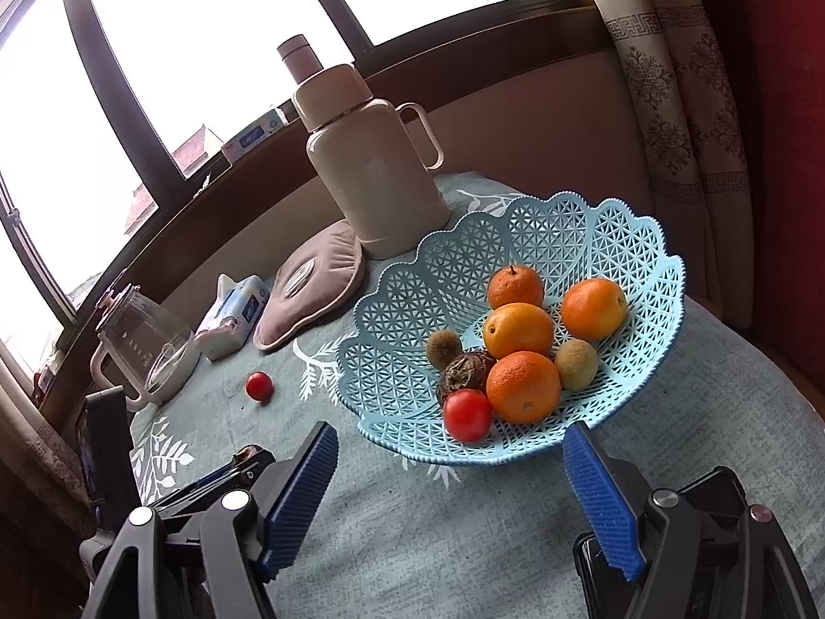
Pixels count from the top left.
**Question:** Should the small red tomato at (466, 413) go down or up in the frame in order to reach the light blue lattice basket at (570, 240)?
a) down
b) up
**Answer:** b)

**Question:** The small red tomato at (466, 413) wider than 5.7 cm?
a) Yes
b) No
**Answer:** b)

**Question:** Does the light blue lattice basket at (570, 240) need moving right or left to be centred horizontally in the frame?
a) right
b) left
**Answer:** b)

